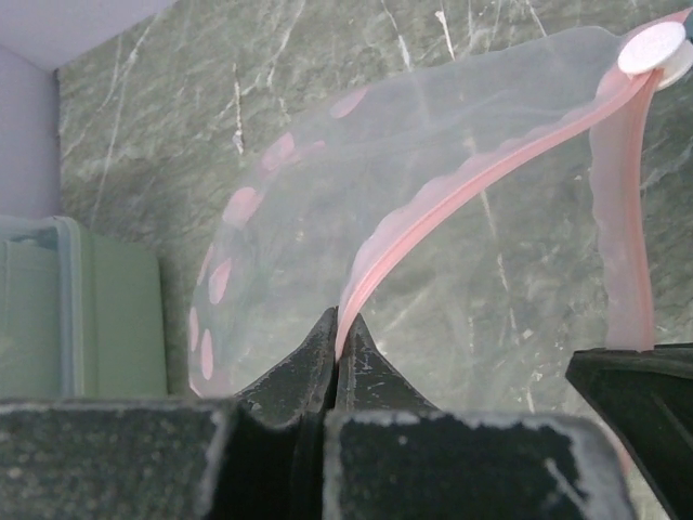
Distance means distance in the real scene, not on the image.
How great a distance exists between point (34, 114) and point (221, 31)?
0.30 meters

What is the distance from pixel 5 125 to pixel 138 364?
1.262ft

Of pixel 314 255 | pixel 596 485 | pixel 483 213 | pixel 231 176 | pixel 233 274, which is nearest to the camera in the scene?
pixel 596 485

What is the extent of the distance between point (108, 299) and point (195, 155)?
0.587 ft

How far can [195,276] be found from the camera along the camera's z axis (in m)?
0.48

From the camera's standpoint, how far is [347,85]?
44.1 centimetres

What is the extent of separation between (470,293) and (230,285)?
0.22 meters

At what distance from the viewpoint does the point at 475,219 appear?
370 mm

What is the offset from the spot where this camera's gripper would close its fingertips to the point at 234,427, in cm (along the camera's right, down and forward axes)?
(-0.9, -0.5, -11.3)

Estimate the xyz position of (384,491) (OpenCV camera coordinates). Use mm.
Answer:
(3, 15, 30)

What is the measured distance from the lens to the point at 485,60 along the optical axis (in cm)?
38.3

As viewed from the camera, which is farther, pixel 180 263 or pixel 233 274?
pixel 180 263

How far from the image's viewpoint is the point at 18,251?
0.37 m

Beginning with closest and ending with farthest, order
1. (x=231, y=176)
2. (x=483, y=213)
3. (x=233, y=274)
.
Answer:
(x=483, y=213) → (x=233, y=274) → (x=231, y=176)

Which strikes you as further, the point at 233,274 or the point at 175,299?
the point at 175,299

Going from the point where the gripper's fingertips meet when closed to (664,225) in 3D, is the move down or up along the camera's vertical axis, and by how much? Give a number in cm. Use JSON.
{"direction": "up", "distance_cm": 4.2}

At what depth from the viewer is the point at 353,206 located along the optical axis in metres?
0.40

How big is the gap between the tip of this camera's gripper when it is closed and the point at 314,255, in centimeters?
25.9

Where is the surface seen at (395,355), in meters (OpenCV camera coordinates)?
(0.041, 0.079, 0.382)

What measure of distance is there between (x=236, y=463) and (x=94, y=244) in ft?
1.45

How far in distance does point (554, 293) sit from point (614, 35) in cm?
19.7

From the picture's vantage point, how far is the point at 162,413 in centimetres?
3.4

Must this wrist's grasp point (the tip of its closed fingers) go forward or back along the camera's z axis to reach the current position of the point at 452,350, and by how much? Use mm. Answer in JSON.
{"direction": "forward", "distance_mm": 214}

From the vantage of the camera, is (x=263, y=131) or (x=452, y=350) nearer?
(x=452, y=350)

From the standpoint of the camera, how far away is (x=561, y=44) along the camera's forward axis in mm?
356

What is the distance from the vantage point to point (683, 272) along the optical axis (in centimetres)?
30.4

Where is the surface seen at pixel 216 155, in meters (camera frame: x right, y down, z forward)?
(-0.137, -0.110, 0.497)
